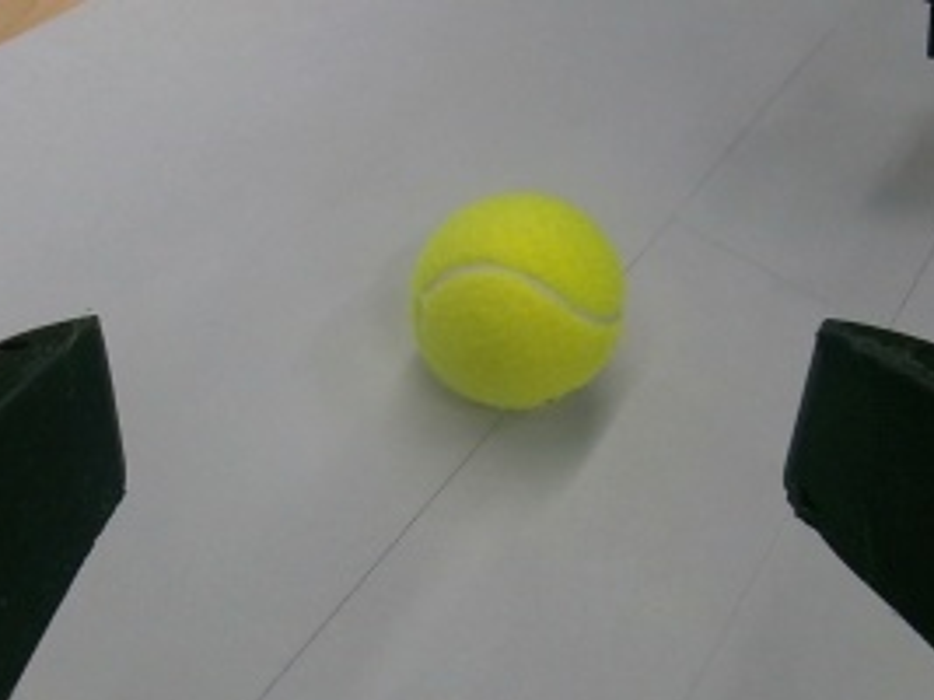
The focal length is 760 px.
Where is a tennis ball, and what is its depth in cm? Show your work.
Location: (515, 285)
Edges: (517, 194), (517, 407)
Span in pixels = 407 - 194 = 213 px
Physical span: about 6.2 cm
Distance = focal length * physical span / span in pixels = 760 * 6.2 / 213 = 22.1 cm
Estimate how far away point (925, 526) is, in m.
0.075
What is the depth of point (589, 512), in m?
0.236
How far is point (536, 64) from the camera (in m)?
0.377
